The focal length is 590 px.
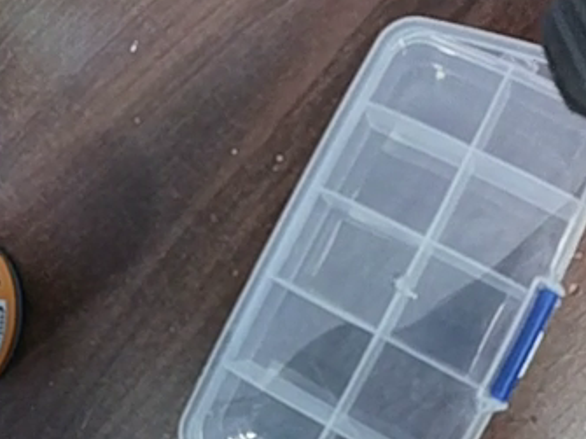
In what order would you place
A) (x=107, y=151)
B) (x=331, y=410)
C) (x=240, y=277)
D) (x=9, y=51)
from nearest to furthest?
1. (x=331, y=410)
2. (x=240, y=277)
3. (x=107, y=151)
4. (x=9, y=51)

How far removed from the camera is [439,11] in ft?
0.551

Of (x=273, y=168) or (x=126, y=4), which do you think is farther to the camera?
(x=126, y=4)

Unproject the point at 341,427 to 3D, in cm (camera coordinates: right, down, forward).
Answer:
(1.2, 4.9, 13.4)

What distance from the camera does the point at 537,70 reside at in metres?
0.149

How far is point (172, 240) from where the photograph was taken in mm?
176

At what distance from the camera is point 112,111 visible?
0.192 meters

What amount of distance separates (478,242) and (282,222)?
5.1 cm

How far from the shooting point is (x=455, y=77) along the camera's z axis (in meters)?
0.155

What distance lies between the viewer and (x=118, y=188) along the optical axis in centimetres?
18.5

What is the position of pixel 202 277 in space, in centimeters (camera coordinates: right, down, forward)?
(-2.7, 1.7, 17.1)

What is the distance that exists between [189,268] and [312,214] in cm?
4.4

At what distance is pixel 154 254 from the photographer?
6.96 inches

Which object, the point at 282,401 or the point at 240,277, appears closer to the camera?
the point at 282,401

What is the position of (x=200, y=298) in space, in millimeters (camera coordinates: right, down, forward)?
(-27, 23, 170)

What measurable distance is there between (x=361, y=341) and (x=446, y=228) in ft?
0.116

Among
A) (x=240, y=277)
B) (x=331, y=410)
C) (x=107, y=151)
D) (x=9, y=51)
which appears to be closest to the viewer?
(x=331, y=410)

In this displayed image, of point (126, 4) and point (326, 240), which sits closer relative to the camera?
point (326, 240)

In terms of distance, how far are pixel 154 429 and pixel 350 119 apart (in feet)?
0.349

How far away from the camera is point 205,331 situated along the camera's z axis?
167 mm

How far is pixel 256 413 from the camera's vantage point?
0.459ft

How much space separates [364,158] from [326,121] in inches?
0.85

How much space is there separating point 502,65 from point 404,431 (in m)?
0.101
